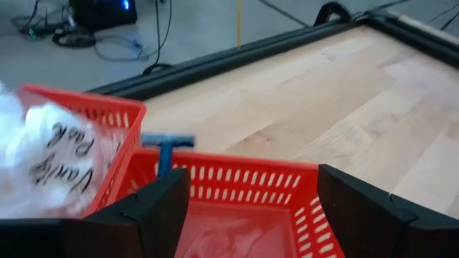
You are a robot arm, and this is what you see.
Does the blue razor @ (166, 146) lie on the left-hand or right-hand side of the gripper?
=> left
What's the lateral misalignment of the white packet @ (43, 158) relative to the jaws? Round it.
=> 12 centimeters to the left
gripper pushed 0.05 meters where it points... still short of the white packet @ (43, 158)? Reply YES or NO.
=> NO
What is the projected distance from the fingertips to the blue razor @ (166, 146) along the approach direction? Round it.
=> ~6 centimeters
